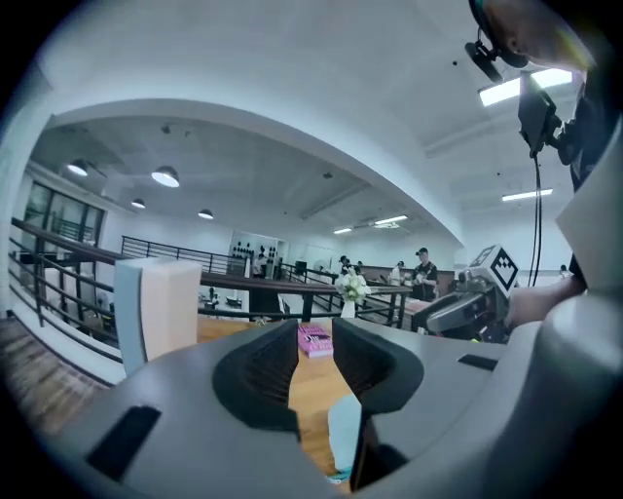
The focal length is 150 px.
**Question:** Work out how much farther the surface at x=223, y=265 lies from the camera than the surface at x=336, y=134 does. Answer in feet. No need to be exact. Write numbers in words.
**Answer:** Thirteen feet

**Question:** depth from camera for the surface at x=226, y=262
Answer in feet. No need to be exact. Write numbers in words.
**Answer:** Seventeen feet

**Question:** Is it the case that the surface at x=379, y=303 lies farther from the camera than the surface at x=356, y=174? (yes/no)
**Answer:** Yes

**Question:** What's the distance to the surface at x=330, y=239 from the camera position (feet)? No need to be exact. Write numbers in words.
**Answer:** Eighteen feet

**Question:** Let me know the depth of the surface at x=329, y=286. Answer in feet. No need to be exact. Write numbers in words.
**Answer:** Four feet

